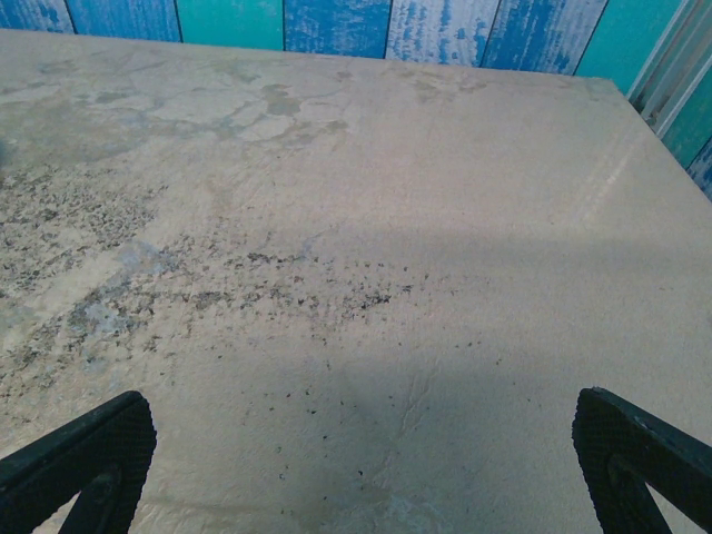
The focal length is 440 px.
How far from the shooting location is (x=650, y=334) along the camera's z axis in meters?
0.221

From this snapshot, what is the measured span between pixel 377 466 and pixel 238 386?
0.215 feet

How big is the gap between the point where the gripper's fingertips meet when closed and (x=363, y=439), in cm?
8.7

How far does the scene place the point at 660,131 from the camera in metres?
0.433

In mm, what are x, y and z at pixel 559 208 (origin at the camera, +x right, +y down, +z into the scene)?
(131, -36, 281)

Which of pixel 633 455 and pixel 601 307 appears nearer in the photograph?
pixel 633 455

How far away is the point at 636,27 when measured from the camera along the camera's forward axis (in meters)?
0.396

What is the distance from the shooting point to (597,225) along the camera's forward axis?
0.896 feet

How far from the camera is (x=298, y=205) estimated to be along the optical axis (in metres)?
0.261

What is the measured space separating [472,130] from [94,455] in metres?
0.321

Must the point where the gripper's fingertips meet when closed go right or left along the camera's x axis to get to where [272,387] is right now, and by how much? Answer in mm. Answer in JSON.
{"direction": "left", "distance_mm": 37}

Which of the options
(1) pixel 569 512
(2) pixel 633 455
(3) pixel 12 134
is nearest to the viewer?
(2) pixel 633 455

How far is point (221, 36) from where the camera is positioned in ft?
1.308

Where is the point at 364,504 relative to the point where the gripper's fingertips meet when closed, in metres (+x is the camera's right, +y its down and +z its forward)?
(0.002, 0.055, 0.063)

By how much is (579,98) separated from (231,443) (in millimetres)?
395

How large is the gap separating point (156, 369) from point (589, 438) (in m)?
0.165

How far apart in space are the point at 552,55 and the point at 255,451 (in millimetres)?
431

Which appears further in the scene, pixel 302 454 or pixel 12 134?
pixel 12 134

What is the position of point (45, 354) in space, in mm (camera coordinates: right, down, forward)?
(-133, 39, 185)

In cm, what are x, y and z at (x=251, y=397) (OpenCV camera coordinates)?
(-4.3, 5.5, 18.1)

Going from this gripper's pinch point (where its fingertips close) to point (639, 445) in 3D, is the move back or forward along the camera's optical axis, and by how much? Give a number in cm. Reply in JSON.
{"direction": "back", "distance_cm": 2.3}

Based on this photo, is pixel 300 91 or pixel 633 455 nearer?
pixel 633 455

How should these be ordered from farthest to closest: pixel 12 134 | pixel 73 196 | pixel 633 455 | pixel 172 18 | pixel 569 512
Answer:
pixel 172 18, pixel 12 134, pixel 73 196, pixel 569 512, pixel 633 455

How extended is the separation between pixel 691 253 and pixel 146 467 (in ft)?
1.008

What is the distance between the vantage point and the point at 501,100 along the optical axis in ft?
1.214

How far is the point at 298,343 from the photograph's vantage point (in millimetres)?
200

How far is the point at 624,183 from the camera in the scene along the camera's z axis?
306mm
